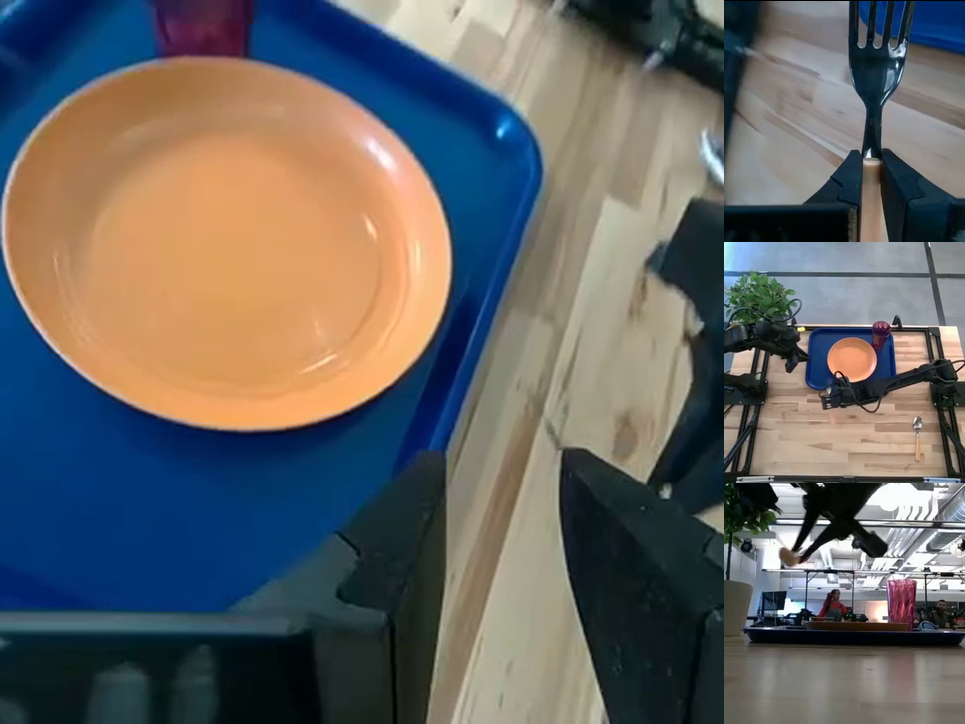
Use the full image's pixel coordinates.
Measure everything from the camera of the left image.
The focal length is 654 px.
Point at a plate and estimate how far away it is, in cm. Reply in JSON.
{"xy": [228, 242], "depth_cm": 40.4}
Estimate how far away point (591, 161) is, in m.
0.559
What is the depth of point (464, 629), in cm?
37.1
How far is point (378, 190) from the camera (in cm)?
44.6
